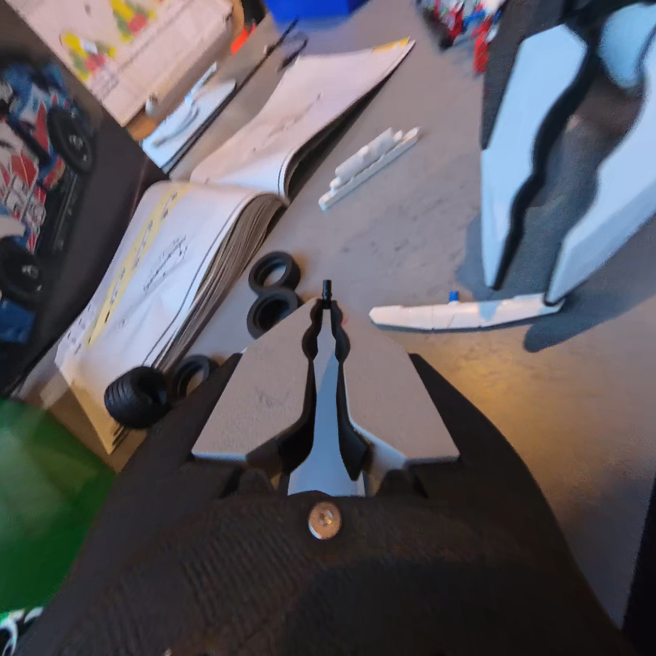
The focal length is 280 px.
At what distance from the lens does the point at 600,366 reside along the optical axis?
4.96 inches

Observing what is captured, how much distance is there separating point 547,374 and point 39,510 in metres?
0.246

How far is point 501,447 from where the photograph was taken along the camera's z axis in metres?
0.066

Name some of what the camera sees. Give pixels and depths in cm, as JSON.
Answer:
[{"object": "small black pin", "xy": [326, 288], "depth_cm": 14.7}, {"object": "blue pin", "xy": [453, 295], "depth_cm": 16.2}, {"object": "lego box", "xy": [32, 160], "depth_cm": 27.9}, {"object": "long white lego assembly", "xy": [443, 314], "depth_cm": 15.9}, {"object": "open instruction book", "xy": [160, 270], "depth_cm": 26.3}]

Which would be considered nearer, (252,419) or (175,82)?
(252,419)

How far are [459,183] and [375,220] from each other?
0.065 metres

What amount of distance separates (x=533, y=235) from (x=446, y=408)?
14.9cm

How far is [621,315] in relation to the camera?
131 millimetres

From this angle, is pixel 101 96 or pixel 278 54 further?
pixel 278 54

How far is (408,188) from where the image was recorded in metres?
0.224

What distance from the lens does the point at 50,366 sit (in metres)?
0.320

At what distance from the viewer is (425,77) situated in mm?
283

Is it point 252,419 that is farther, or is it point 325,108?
point 325,108

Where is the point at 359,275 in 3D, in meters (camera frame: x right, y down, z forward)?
(0.023, -0.039, 0.205)

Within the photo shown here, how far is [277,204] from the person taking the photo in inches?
10.46

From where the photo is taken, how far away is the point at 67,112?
0.285 meters

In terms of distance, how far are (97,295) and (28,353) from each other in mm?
107

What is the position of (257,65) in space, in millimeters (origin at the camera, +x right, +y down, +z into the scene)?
(-133, -493, 517)
